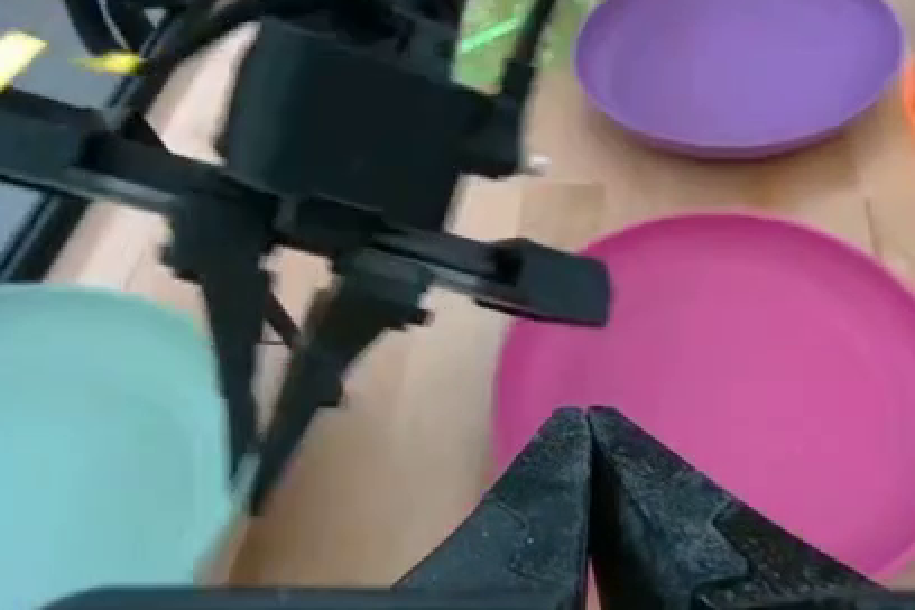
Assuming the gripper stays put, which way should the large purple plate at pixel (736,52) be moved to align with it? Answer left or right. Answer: left
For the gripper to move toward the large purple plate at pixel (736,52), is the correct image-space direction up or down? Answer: up
